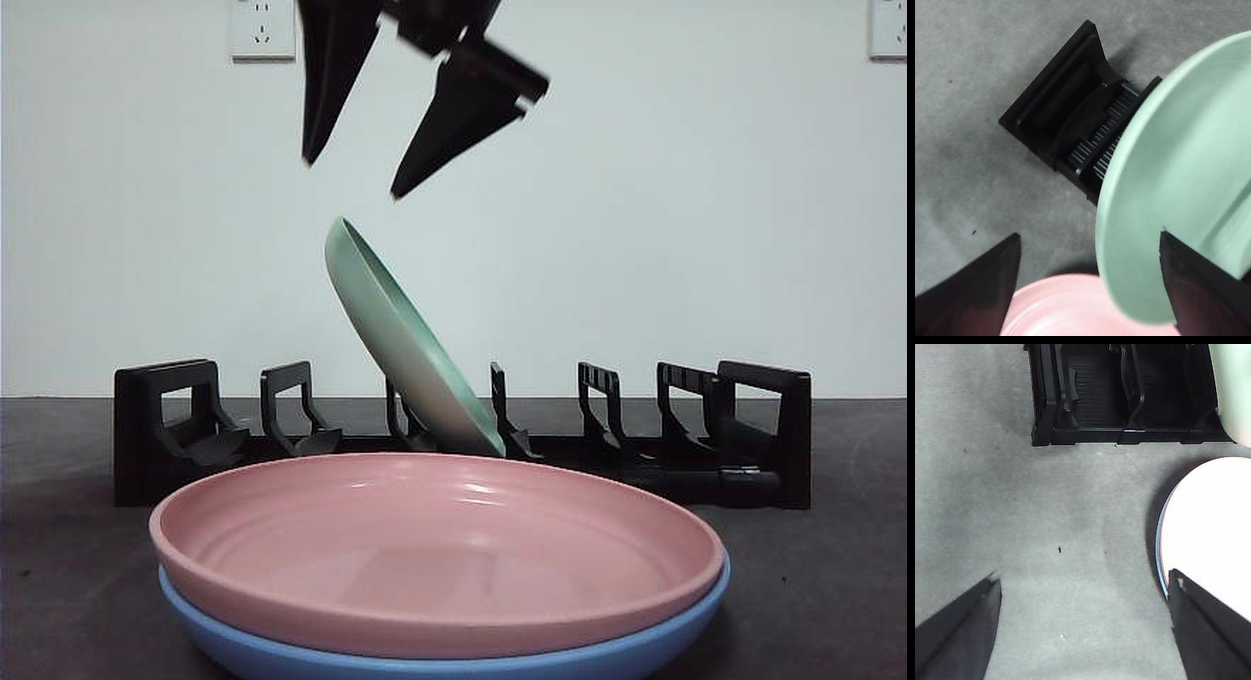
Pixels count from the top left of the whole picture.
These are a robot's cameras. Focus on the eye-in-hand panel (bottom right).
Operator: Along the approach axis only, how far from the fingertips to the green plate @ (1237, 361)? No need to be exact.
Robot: About 19 cm along the axis.
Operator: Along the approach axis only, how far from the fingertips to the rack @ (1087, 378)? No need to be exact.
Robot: About 31 cm along the axis.
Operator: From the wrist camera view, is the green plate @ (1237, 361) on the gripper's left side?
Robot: No
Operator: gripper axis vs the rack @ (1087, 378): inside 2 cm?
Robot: No
